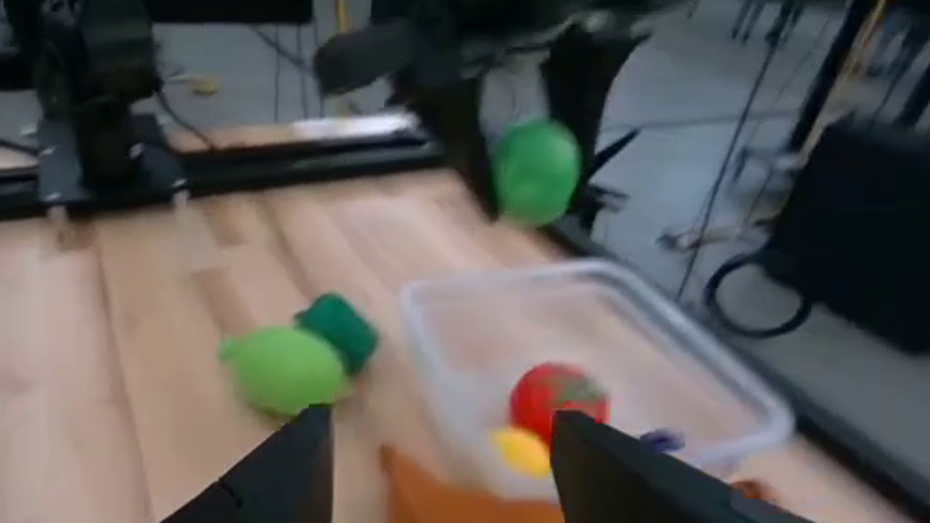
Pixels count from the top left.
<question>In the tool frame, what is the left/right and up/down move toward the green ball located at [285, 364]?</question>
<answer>left: 66 millimetres and down: 88 millimetres</answer>
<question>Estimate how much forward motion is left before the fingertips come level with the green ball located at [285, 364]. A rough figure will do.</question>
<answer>232 millimetres</answer>
